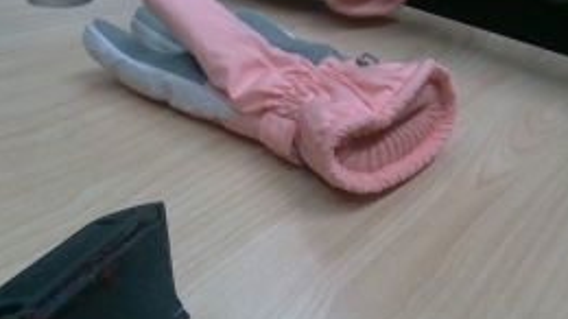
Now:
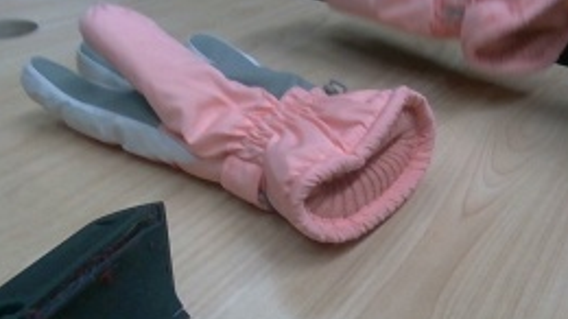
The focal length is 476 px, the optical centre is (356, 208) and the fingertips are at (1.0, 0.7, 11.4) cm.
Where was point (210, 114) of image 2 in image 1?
[252, 74]
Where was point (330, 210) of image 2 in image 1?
[357, 164]
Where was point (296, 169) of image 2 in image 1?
[328, 120]
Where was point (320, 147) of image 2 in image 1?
[351, 104]
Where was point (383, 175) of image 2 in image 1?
[406, 140]
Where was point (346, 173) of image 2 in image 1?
[373, 131]
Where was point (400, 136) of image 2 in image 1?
[425, 107]
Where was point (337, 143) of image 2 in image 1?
[367, 103]
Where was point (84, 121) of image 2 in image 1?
[136, 77]
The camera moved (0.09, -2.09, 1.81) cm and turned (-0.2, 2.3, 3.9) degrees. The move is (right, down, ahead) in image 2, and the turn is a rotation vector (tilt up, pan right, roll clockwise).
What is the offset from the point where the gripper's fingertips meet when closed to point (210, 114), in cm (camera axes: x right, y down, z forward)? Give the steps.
In image 1: (252, 74)
Lens distortion: small
Without the rotation = (252, 74) rotated by (0.2, -2.3, -3.9) degrees = (223, 79)
Parallax in y = 79 - 114 = -35 px
Pixels from centre = 79 - 208 = -129 px
Depth = (focal length · move down - pixels from centre · move ahead) / parallax = (476 · (-2.09) - (-129) · 1.81) / (-35) = (-994.84 - (-233.49)) / (-35) = -761.35 / (-35) = 21.8 cm
Right of the camera = (x - centre x) · depth / focal length = (210 - 356) · 21.8 / 476 = -6.7 cm
Down from the camera = (y - centre y) · depth / focal length = (114 - 208) · 21.8 / 476 = -4.3 cm
Offset = (right, down, depth) - fingertips = (-6.7, -4.3, 21.8) - (1.0, 0.7, 11.4) = (-7.7, -5.0, 10.4) cm
Between the fingers? no
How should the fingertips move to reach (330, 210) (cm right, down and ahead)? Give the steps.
In image 1: (357, 164)
Lens distortion: small
Without the rotation = (357, 164) rotated by (0.2, -2.3, -3.9) degrees = (335, 163)
Parallax in y = 163 - 210 = -47 px
Pixels from centre = 163 - 208 = -45 px
Depth = (focal length · move down - pixels from centre · move ahead) / parallax = (476 · (-2.09) - (-45) · 1.81) / (-47) = (-994.84 - (-81.45)) / (-47) = -913.39 / (-47) = 19.4 cm
Right of the camera = (x - centre x) · depth / focal length = (330 - 356) · 19.4 / 476 = -1.1 cm
Down from the camera = (y - centre y) · depth / focal length = (210 - 208) · 19.4 / 476 = 0.1 cm
Offset = (right, down, depth) - fingertips = (-1.1, 0.1, 19.4) - (1.0, 0.7, 11.4) = (-2.1, -0.6, 8.0) cm
Between the fingers? no
